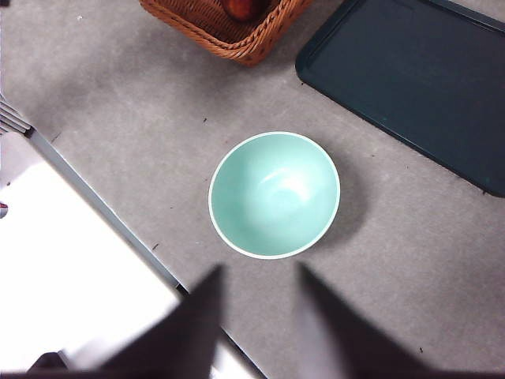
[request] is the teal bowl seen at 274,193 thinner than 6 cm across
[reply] No
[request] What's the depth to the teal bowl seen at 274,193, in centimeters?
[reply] 37.5 cm
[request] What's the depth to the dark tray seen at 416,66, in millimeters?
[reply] 377 mm
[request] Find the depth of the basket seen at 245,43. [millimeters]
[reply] 370 mm
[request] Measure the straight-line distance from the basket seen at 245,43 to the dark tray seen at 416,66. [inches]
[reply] 7.1 in
